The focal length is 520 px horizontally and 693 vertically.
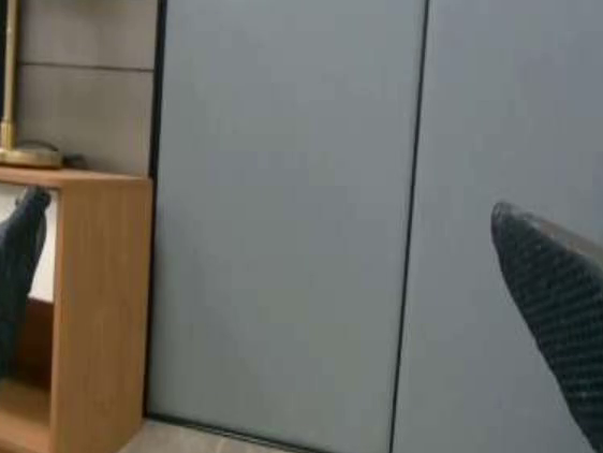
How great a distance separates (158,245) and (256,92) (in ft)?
1.071

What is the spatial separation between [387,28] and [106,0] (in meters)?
0.589

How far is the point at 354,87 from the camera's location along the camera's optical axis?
105.1 centimetres

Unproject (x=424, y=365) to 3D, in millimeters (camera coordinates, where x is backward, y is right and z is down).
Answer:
(-1079, 238, 207)

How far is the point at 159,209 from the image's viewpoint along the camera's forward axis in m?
1.114

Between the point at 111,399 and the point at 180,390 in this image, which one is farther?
the point at 180,390

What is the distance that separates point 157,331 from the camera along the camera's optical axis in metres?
1.137

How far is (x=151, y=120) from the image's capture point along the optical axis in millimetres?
1097

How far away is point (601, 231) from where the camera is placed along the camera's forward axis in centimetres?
102.1

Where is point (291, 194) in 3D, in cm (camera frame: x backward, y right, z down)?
(-108.1, -2.5, -4.8)

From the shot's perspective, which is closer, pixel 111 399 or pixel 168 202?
pixel 111 399

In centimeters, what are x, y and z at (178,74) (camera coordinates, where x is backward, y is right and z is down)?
(-108.6, -26.1, -24.0)

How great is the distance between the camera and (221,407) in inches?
44.78

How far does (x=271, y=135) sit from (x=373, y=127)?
7.94 inches

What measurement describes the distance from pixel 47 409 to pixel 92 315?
0.204 m

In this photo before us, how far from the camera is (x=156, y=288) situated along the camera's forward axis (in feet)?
3.705

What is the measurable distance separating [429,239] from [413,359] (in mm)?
182

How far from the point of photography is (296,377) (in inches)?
43.81

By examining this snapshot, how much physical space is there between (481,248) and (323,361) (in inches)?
13.71

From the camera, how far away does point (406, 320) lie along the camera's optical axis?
107.6 centimetres
